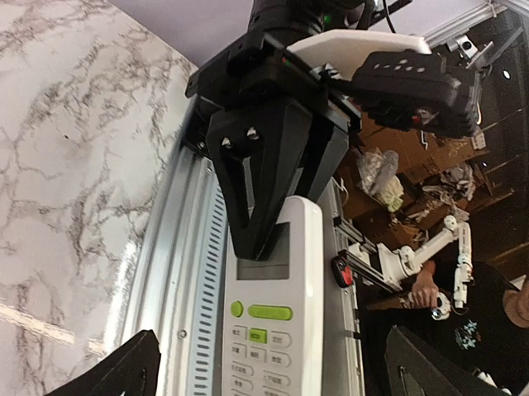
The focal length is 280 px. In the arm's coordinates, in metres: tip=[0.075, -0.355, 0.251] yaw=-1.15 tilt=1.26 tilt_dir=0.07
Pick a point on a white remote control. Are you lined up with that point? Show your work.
White remote control: at (273, 341)
Where the gripper would land if lowered vertically: (103, 359)
Offset right in the image ≈ 0.015 m
Offset up in the image ≈ 0.006 m
Image right, in the arm's axes = (cos(yaw), sin(yaw)) = (cos(-1.15), sin(-1.15)) = (0.408, -0.913)
Image up, in the arm's axes = (-sin(yaw), cos(yaw)) = (0.913, 0.408)
Move = offset right * image right + offset up * image up = 0.015 * (0.408, -0.913) + 0.006 * (0.913, 0.408) = (0.012, -0.011) m
New position = tip + move = (0.075, -0.355) + (0.012, -0.011) = (0.087, -0.366) m
Distance to move = sqrt(0.012^2 + (-0.011)^2) = 0.016 m
Lined up (within 0.02 m)? 0.016 < 0.02, so yes
